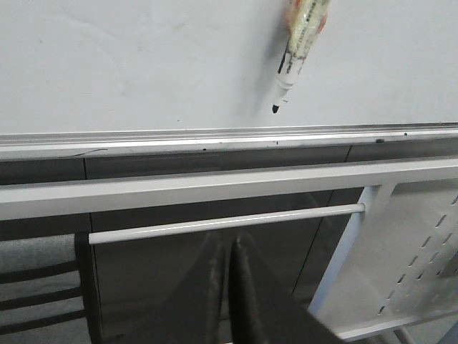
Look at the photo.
Moving the marker at pixel column 309, row 19 which way, left or right, would make it less off-centre in the picture? Answer: left
In a 180-degree rotated copy of this photo, is the gripper to the right of the marker at pixel column 309, row 19? Answer: yes
